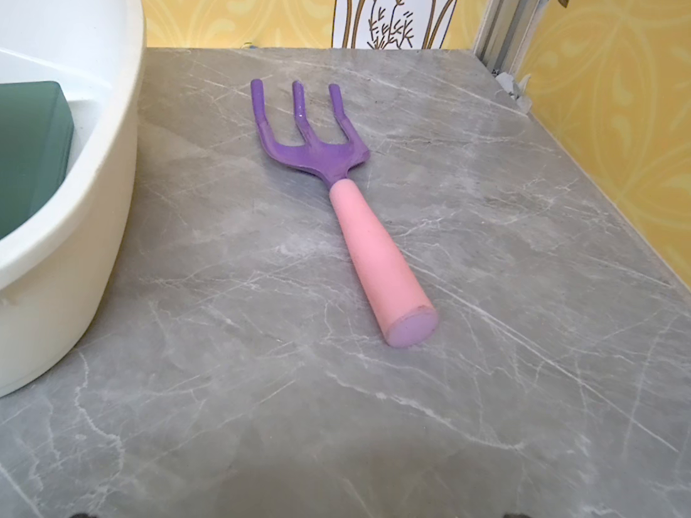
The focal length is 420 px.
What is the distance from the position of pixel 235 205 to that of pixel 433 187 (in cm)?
13.4

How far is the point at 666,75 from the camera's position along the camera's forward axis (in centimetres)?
35.6

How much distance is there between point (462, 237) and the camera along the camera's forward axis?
0.893 feet

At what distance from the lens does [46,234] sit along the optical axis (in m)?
0.113

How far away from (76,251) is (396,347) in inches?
5.68

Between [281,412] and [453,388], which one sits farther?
[453,388]

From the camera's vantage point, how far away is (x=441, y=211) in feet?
0.941

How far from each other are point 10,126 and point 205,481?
22.0cm

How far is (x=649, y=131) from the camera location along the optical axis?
368mm

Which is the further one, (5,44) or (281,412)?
(5,44)

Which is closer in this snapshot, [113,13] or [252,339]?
[252,339]

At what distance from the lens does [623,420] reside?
0.675ft

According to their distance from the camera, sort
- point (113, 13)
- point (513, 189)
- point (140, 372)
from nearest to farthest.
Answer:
point (140, 372) < point (113, 13) < point (513, 189)

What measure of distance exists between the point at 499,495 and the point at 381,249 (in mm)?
112

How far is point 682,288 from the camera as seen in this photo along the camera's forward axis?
27.3cm

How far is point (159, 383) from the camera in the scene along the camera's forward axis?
0.566 ft

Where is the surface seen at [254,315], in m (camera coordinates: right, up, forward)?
(-0.046, -0.027, 0.205)

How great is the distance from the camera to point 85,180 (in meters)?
0.131

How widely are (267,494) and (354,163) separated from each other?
0.668 ft

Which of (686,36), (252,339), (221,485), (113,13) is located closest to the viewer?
(221,485)

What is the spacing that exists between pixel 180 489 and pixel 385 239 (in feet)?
0.473

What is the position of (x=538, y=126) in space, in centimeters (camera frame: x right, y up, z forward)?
(15.4, 9.9, 38.2)

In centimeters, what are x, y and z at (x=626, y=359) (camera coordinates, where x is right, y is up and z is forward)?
(13.8, -4.8, 23.1)
